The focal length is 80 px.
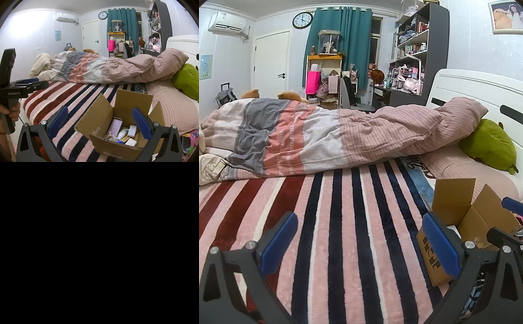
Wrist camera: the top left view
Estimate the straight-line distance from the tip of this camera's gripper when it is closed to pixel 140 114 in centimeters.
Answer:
6.9

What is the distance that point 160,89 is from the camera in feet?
1.266

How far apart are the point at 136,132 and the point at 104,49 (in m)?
3.167

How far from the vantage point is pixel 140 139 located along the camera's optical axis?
7.37 inches

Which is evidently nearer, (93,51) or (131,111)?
(131,111)

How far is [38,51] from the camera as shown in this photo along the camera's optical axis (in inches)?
61.44

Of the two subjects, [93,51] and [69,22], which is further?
[69,22]

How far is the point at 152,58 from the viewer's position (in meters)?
0.365

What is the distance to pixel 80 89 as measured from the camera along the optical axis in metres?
0.580

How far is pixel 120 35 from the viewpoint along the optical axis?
227.0cm

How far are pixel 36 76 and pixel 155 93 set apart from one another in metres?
1.126

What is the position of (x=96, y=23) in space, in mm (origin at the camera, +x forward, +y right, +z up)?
(2473, -106, 2611)

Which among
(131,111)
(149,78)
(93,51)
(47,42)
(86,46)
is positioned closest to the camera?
(131,111)

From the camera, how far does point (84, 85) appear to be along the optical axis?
24.67 inches

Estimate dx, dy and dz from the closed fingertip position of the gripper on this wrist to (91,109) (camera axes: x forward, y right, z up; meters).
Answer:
(0.067, -0.022, -0.028)

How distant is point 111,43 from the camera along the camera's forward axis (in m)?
2.363

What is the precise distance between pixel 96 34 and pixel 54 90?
10.247 ft

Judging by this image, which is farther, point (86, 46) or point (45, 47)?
point (86, 46)

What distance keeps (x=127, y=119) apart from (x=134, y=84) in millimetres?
421

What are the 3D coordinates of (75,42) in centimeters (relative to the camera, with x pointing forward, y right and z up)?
(277.3, -103.3, 180.5)

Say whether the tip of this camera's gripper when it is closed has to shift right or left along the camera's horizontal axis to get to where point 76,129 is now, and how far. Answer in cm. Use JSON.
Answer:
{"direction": "left", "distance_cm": 5.1}

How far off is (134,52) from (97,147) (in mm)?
2900

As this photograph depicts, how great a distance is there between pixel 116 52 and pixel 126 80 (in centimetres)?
224.6

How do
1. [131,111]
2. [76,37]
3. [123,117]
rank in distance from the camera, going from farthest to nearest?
[76,37] → [123,117] → [131,111]

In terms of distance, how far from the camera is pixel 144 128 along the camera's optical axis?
65 millimetres

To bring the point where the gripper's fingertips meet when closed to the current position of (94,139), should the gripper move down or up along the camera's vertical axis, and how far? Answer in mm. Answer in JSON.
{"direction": "down", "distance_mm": 66}

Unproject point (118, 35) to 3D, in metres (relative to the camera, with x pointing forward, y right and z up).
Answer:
(2.301, 0.692, 1.817)
